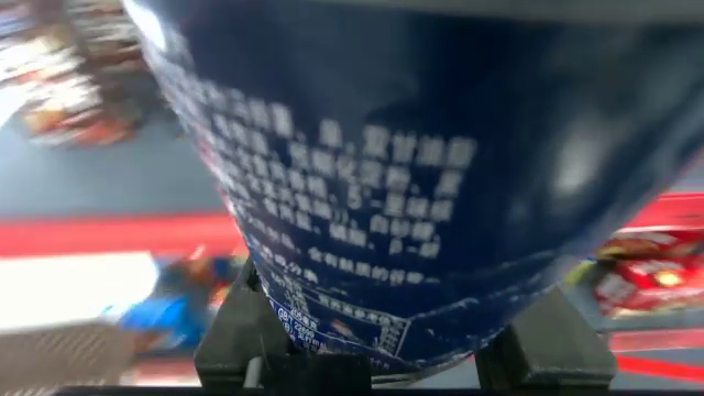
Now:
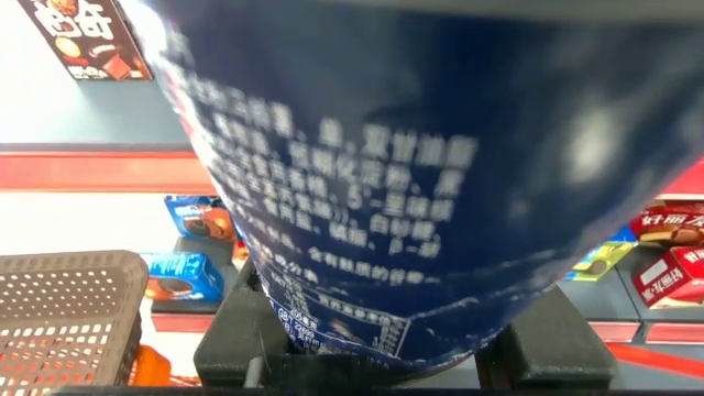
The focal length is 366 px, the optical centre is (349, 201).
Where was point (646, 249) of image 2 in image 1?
[603, 263]
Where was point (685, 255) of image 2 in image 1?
[637, 268]
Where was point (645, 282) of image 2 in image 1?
[601, 294]
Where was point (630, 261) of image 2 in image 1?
[589, 275]
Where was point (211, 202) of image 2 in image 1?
hidden
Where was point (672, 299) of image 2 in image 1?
[626, 309]
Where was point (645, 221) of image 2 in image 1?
hidden
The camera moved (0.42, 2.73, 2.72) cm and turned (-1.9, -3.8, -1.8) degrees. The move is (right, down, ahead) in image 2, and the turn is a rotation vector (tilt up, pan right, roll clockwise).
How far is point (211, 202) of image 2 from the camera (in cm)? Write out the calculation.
Match in image 1: hidden, so can't triangulate
Estimated depth ≈ 62.0 cm
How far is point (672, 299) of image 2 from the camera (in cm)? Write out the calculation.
Match in image 1: (626, 309)
Lens distortion: small
With the camera's turn undone = (626, 309) rotated by (1.9, 3.8, 1.8) degrees = (660, 311)
Parallax in x = 660 - 672 = -12 px
Pixels from centre = 660 - 349 = 311 px
Depth = (focal length * move right - pixels from centre * move ahead) / parallax = (366 * 0.42 - 311 * 2.72) / (-12) = (153.72 - 845.92) / (-12) = -692.2 / (-12) = 57.7 cm
